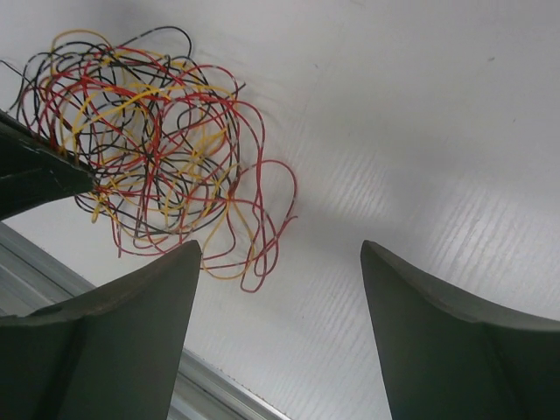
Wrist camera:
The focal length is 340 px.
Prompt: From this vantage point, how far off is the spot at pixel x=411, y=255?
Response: about 211 mm

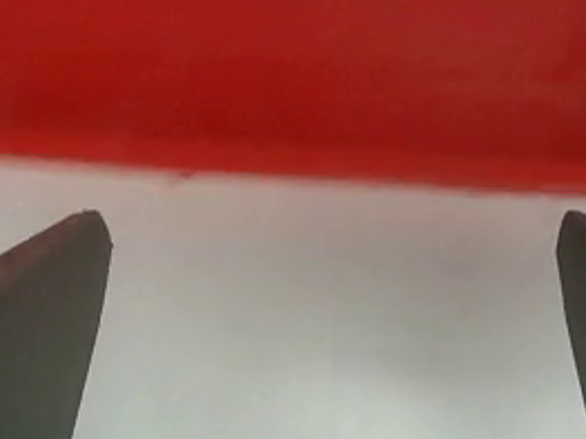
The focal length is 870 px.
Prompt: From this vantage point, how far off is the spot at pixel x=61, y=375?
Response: about 131 mm

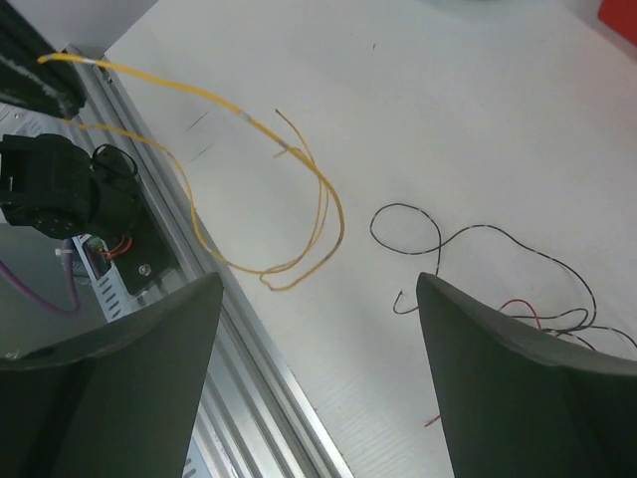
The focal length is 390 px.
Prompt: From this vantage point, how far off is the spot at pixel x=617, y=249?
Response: about 320 mm

